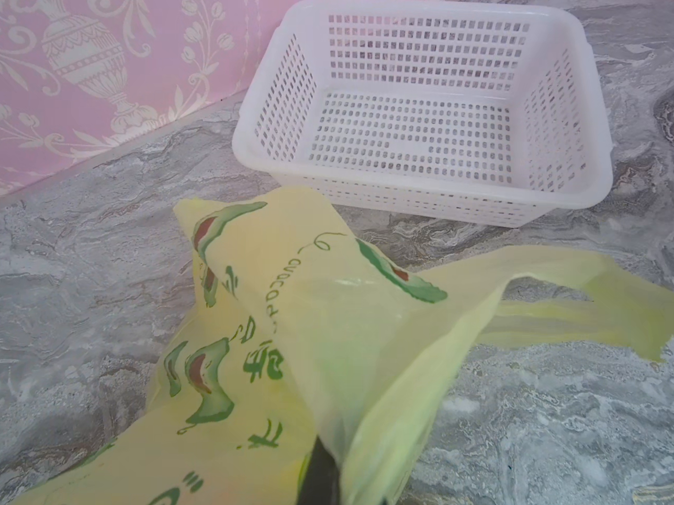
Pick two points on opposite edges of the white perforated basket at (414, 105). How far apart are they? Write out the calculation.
True size ≈ 35.5 cm
Edge pixels: (244, 101), (606, 121)
Size in pixels = √((606 − 244)² + (121 − 101)²) = 363 px
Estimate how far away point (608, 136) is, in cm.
31.9
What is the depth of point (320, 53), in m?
0.49
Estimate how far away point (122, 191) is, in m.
0.47
